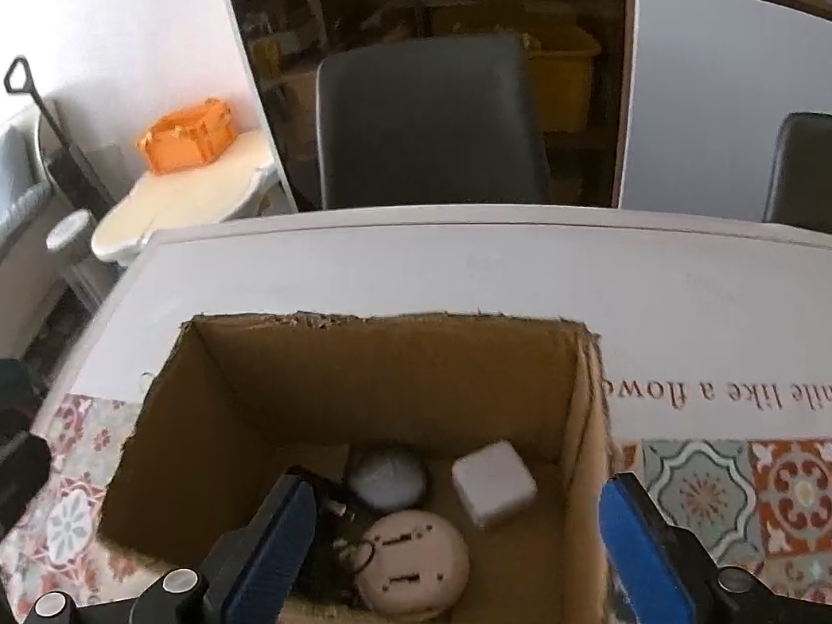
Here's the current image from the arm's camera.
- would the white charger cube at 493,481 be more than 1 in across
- Yes
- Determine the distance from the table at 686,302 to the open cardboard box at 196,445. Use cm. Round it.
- Straight line: 43 cm.
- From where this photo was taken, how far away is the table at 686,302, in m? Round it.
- Depth: 0.44 m.
